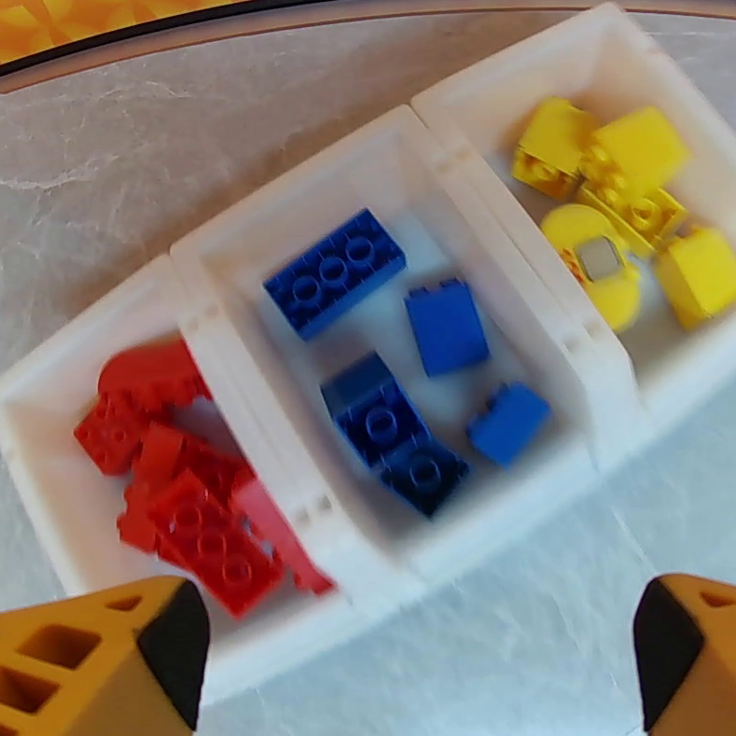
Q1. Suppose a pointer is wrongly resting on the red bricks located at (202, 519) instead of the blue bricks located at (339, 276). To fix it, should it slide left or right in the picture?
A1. right

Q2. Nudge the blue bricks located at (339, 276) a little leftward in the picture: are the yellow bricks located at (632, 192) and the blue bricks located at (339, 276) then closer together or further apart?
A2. further apart

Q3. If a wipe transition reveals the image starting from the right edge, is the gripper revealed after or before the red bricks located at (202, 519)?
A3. before

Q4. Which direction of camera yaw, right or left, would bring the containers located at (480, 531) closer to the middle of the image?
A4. right

